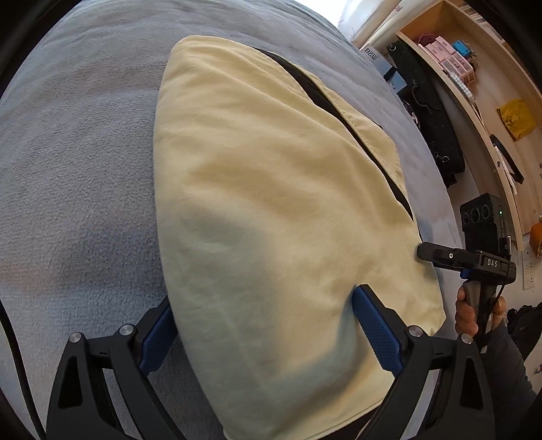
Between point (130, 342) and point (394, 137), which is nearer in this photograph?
point (130, 342)

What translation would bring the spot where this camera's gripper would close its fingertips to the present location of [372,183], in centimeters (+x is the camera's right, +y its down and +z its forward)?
(7.8, -6.9, 1.1)

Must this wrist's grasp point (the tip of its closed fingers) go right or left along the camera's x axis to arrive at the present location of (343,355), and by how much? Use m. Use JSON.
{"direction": "right", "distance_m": 0.040}

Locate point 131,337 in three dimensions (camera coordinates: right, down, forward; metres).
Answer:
(-0.054, 0.042, 0.060)

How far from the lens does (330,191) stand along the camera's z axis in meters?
0.114

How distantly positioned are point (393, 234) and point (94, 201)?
0.222 meters

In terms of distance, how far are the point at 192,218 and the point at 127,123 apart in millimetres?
101

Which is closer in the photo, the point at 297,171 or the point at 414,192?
the point at 297,171

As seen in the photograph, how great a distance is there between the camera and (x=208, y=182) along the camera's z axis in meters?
0.082

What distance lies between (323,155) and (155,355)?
0.131 m

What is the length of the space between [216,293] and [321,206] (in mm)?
68

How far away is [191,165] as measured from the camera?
0.082 meters

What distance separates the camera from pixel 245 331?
0.075 meters

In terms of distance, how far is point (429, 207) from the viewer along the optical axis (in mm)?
317

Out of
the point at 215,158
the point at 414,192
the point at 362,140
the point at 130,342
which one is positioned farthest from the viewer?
the point at 414,192

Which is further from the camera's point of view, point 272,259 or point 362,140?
point 362,140

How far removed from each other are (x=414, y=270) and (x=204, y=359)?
201mm

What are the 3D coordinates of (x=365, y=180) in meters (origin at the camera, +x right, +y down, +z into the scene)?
(0.068, -0.035, 0.136)

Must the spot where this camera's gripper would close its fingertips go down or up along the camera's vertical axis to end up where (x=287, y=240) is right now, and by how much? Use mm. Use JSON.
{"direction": "up", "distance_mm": 30}

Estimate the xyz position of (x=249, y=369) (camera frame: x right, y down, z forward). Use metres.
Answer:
(-0.008, 0.057, 0.071)

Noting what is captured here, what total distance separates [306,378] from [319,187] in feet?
0.321

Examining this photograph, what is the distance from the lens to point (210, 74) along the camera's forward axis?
9.3 cm

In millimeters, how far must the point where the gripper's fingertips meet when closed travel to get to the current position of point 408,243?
146

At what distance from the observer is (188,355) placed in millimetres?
76

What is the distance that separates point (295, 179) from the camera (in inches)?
4.00

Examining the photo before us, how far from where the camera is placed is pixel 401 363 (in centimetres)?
5.5

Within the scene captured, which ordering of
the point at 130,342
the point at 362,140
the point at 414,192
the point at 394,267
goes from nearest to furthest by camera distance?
the point at 130,342
the point at 394,267
the point at 362,140
the point at 414,192
